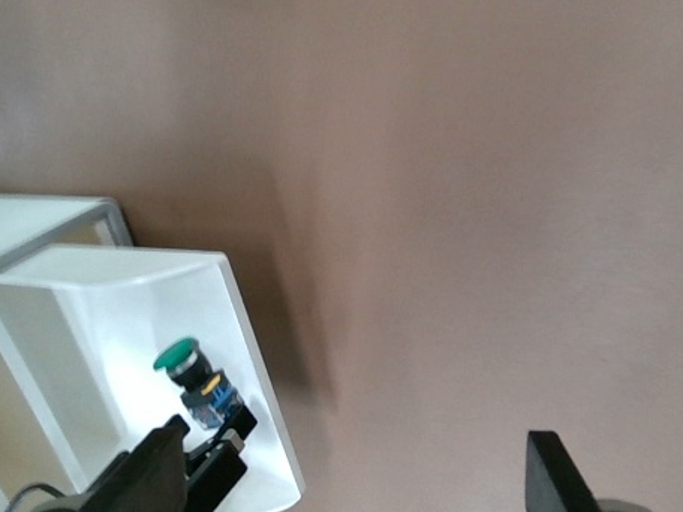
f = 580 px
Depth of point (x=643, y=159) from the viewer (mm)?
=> 331 mm.
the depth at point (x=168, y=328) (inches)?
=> 20.9 in.
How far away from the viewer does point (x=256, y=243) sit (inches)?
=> 21.2 in.
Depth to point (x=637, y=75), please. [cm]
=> 31.2 cm.
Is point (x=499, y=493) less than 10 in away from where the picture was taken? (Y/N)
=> N.
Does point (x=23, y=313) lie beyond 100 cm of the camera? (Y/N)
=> N.
